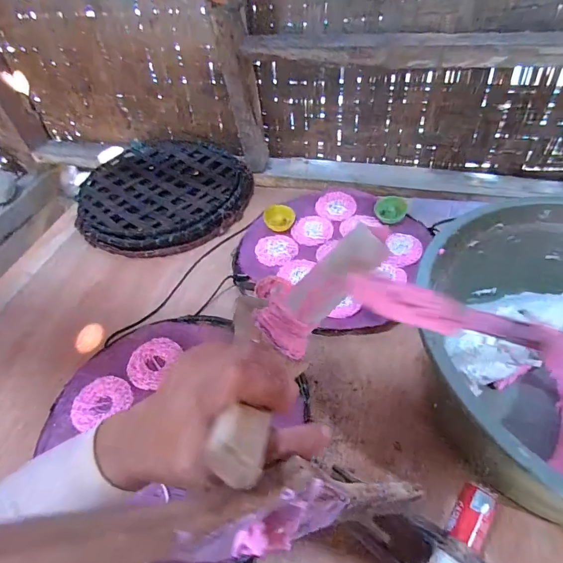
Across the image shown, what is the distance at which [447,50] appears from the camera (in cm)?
69.7

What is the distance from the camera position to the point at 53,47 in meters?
1.01

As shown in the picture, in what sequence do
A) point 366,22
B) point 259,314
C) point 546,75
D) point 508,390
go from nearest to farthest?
point 259,314 < point 508,390 < point 546,75 < point 366,22

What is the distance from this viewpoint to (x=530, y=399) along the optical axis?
543 mm

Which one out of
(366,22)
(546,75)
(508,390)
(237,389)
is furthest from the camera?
(366,22)

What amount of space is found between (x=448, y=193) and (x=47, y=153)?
46.60 inches

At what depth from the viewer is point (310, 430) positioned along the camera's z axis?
0.688ft

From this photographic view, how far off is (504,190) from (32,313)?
98.6cm

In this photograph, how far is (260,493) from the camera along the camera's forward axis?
0.18 meters

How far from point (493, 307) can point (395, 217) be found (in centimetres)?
27.0

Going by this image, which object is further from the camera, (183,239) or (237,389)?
(183,239)

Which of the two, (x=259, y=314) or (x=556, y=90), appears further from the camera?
(x=556, y=90)

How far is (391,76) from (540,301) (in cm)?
56.6

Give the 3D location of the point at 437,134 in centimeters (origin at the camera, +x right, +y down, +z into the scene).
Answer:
(35.5, -33.3, 89.0)

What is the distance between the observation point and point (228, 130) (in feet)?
3.50

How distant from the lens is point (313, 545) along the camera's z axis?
44.4cm

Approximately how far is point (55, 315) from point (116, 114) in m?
0.68

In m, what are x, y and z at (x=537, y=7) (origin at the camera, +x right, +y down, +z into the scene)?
(0.452, -0.484, 0.692)

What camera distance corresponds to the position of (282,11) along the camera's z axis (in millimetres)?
850

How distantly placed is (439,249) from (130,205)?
25.72 inches

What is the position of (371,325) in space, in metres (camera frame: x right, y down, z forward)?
(0.141, 0.068, 0.611)

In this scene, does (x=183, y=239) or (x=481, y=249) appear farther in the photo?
(x=183, y=239)

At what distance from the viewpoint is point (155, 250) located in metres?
0.78
